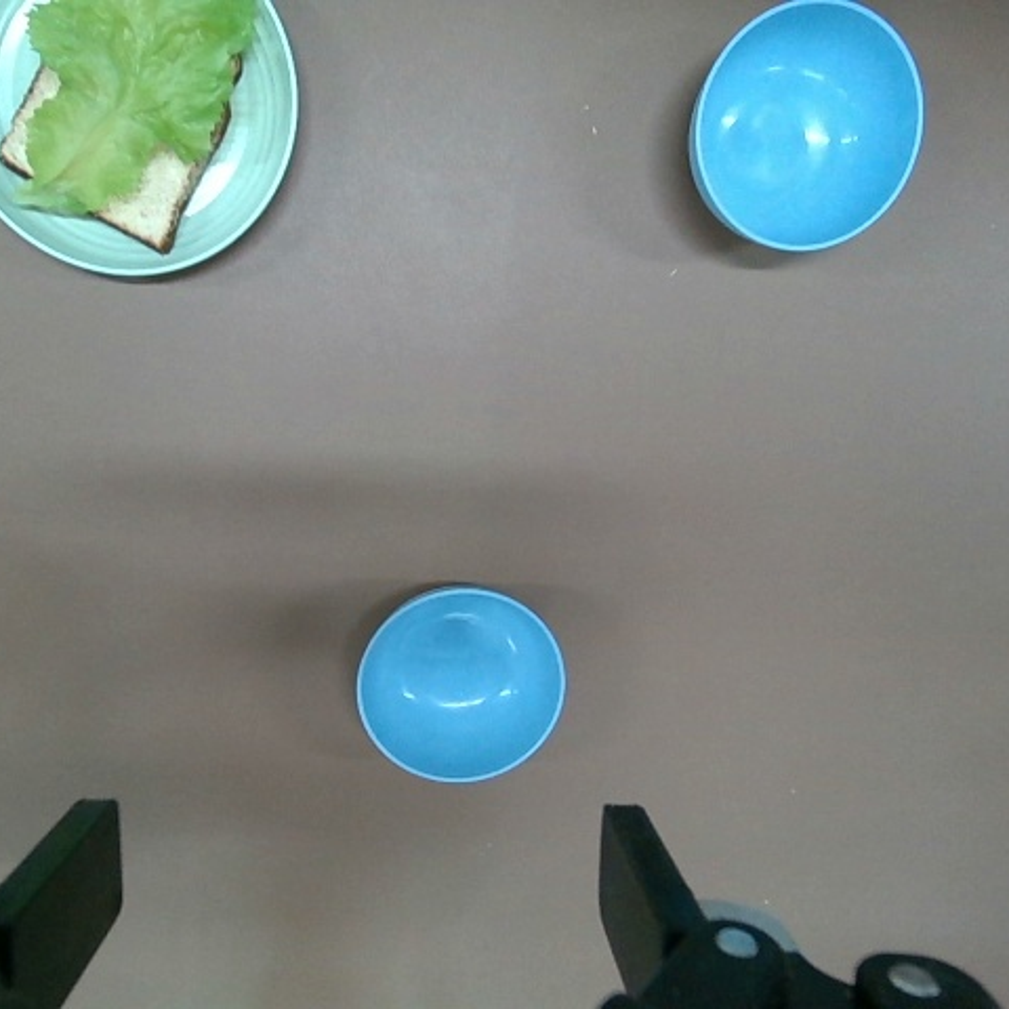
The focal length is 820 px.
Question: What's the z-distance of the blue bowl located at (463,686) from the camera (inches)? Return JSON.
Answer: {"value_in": 22.3}

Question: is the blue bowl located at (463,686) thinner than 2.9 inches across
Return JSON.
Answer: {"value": false}

